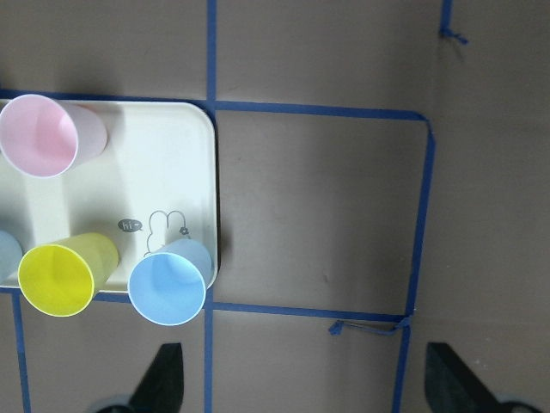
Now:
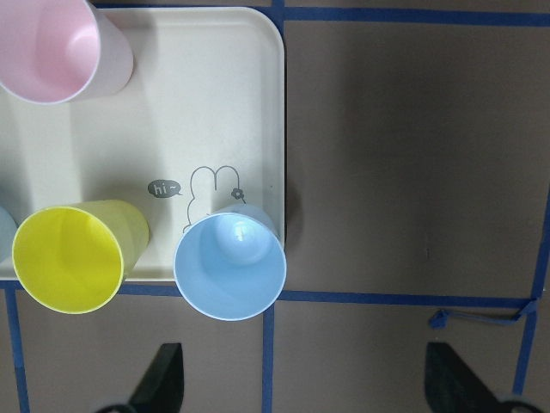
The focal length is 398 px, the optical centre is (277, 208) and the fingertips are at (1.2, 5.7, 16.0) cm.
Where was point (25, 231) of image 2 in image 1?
[26, 259]
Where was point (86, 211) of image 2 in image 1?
[69, 248]
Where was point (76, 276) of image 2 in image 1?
[62, 289]
